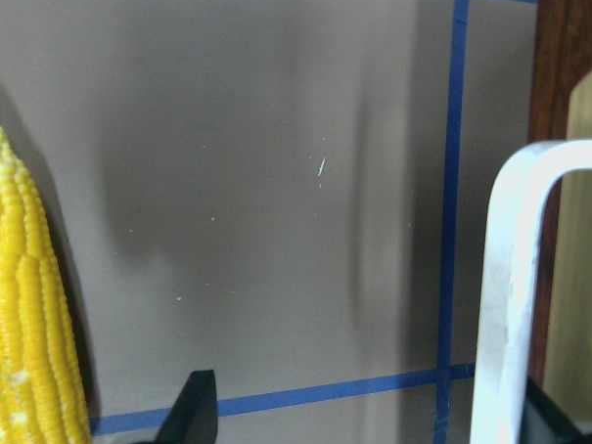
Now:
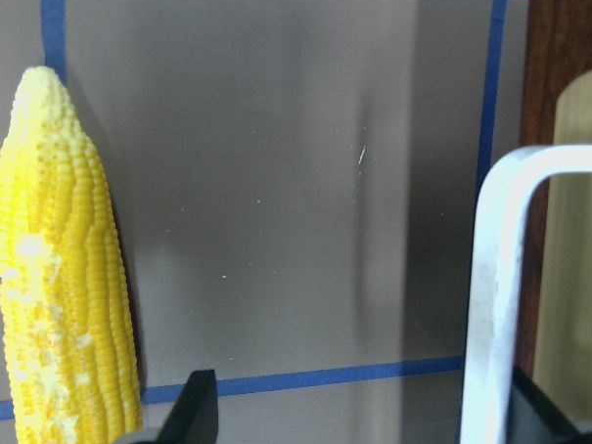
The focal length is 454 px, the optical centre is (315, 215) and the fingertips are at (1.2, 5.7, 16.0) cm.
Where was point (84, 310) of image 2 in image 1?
[17, 345]
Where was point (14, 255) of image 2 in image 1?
out of view
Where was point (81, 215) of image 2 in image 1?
[11, 245]
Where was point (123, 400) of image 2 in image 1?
[68, 436]
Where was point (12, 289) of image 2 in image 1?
out of view
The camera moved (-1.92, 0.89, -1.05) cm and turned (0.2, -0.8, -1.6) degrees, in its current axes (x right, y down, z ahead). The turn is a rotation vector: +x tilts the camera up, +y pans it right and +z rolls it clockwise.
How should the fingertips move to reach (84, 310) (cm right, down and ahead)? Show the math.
Same point in image 1: (17, 345)
Lens distortion: small
Without the rotation = (17, 345) rotated by (-0.2, 0.8, 1.6) degrees = (22, 337)
Parallax in x = 22 - 84 = -62 px
Pixels from centre = 22 - 315 = -293 px
Depth = (focal length * move right - pixels from centre * move ahead) / parallax = (454 * (-1.92) - (-293) * (-1.05)) / (-62) = (-871.68 - 307.65) / (-62) = -1179.33 / (-62) = 19.0 cm
Right of the camera = (x - centre x) * depth / focal length = (84 - 315) * 19.0 / 454 = -9.7 cm
Down from the camera = (y - centre y) * depth / focal length = (310 - 215) * 19.0 / 454 = 4.0 cm
Offset = (right, down, depth) - fingertips = (-9.7, 4.0, 19.0) - (1.2, 5.7, 16.0) = (-10.9, -1.7, 3.0) cm
Between the fingers? no
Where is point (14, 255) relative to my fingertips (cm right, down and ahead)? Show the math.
Same point in image 1: out of view, so can't triangulate
Estimated depth ≈ 18.0 cm
Right of the camera = (x - centre x) * depth / focal length = (14 - 315) * 18.0 / 454 = -11.9 cm
Down from the camera = (y - centre y) * depth / focal length = (255 - 215) * 18.0 / 454 = 1.6 cm
Offset = (right, down, depth) - fingertips = (-11.9, 1.6, 18.0) - (1.2, 5.7, 16.0) = (-13.1, -4.1, 2.0) cm
Between the fingers? no
